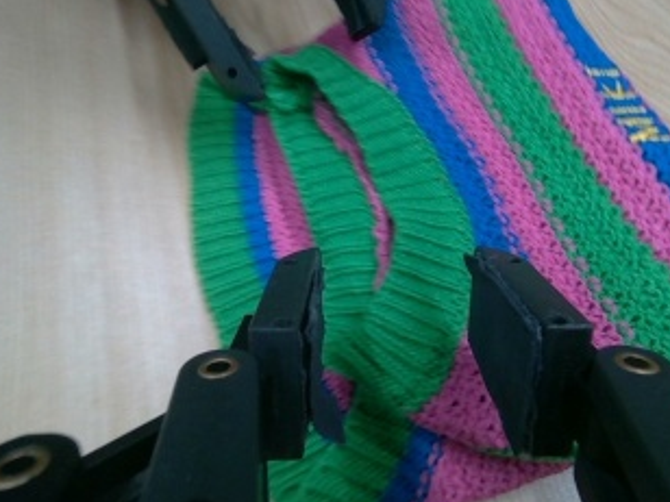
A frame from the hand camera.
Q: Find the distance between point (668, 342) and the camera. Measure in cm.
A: Depth: 11.0 cm.
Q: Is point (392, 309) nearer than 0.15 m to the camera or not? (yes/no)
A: yes
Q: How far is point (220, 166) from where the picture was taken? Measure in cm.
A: It's 16.3 cm away.
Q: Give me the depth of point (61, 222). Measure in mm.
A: Around 156 mm.
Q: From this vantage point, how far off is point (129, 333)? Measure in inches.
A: Point (129, 333) sits about 5.4 in away.
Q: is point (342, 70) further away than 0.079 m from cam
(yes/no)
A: yes
